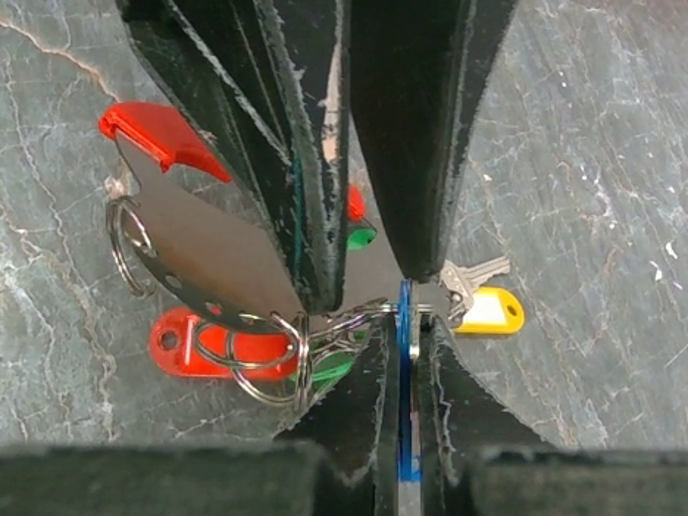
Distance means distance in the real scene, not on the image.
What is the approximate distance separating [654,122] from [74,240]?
35.7 centimetres

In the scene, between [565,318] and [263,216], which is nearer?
[263,216]

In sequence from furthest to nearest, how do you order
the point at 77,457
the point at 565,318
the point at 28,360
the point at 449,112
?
1. the point at 565,318
2. the point at 28,360
3. the point at 449,112
4. the point at 77,457

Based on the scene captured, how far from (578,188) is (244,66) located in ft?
0.834

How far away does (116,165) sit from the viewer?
0.737ft

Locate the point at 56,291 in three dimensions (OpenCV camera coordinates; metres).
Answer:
(-0.086, 0.010, 0.203)

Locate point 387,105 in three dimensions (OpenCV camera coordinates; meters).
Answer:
(0.011, -0.036, 0.150)

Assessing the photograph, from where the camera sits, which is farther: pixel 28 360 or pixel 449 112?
pixel 28 360

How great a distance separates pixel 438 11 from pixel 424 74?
14 mm

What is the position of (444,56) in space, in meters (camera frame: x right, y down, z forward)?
(0.021, -0.041, 0.129)

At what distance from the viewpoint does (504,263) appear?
0.293 metres

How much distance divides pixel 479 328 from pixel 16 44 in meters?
0.199

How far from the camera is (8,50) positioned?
0.723 feet

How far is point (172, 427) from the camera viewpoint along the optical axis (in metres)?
0.205

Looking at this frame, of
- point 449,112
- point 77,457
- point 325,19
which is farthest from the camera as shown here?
point 449,112

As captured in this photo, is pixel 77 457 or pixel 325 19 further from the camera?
pixel 325 19

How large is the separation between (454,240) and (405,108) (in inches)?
5.75

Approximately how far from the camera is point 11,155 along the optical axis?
8.28 inches

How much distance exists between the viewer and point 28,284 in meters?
0.200

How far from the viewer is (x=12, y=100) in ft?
0.708

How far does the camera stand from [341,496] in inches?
1.67

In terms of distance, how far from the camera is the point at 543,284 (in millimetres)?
302

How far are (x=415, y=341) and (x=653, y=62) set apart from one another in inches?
15.49
